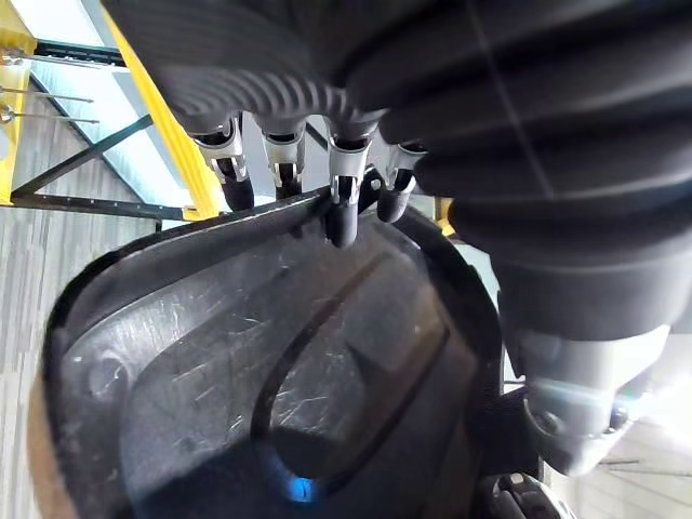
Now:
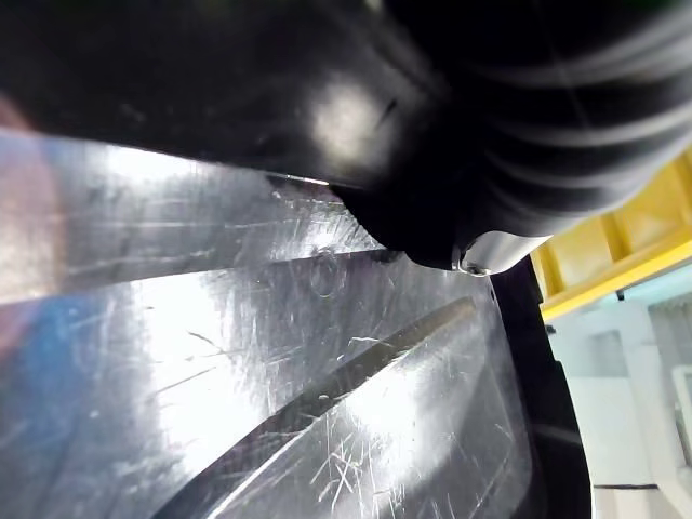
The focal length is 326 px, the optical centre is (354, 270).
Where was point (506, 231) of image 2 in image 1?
moved
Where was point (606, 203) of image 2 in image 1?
moved
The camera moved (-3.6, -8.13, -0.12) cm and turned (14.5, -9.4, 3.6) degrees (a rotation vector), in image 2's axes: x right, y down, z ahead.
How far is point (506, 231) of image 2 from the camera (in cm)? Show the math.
In image 1: it moved, so can't triangulate
Depth by eye ≈ 8.1 cm
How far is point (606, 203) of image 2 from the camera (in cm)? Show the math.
In image 1: it moved, so can't triangulate
Depth by eye ≈ 6.8 cm
